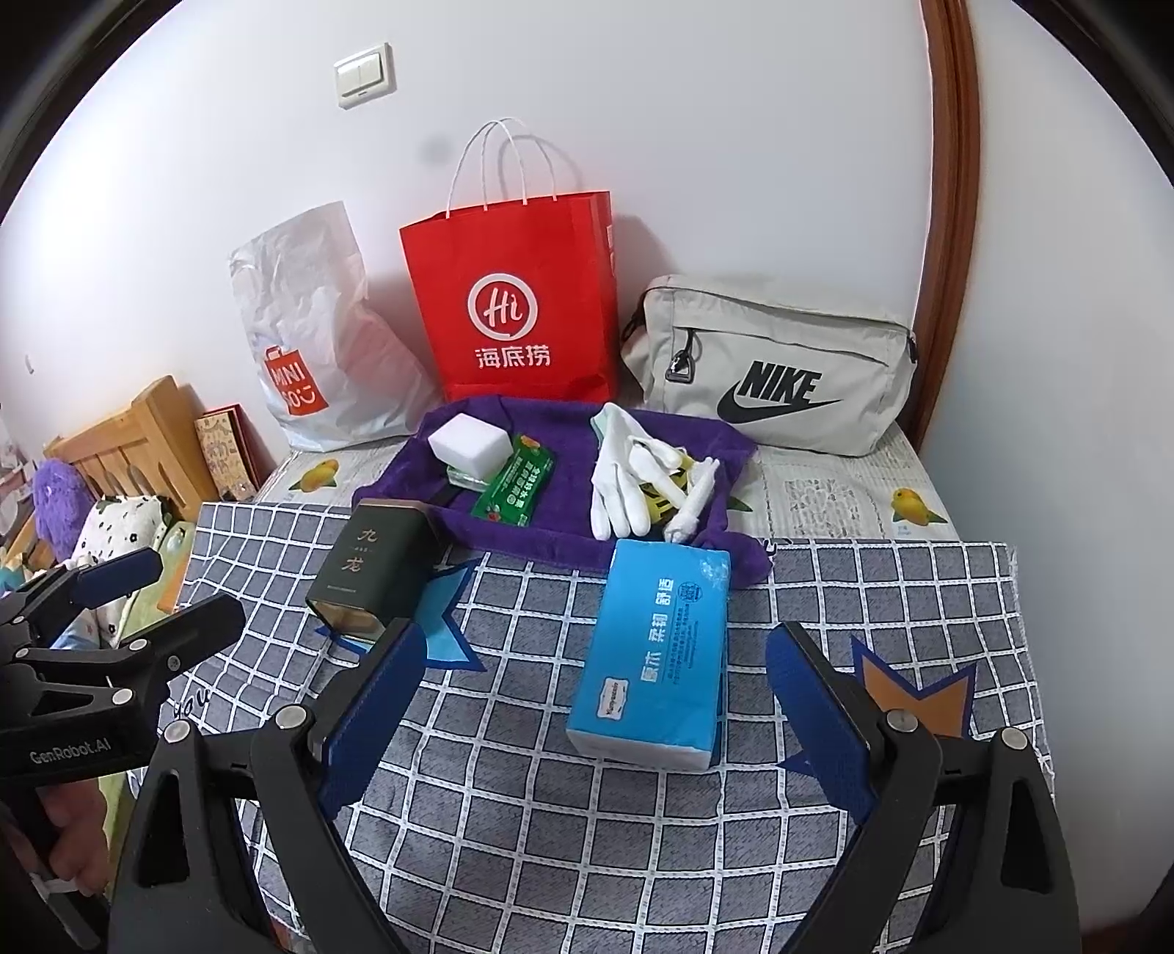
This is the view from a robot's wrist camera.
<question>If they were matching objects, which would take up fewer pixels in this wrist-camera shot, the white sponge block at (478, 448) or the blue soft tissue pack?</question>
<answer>The white sponge block.</answer>
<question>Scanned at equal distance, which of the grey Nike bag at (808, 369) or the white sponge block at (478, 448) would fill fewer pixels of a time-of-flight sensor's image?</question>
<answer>The white sponge block.</answer>
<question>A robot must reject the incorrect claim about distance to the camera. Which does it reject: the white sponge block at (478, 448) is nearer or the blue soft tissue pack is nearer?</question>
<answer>The white sponge block is nearer.</answer>
